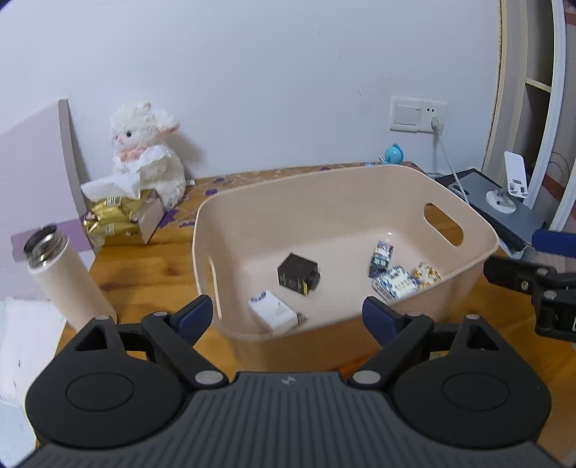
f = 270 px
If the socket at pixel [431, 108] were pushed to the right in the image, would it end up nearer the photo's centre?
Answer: no
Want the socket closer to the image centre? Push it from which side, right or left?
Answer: right
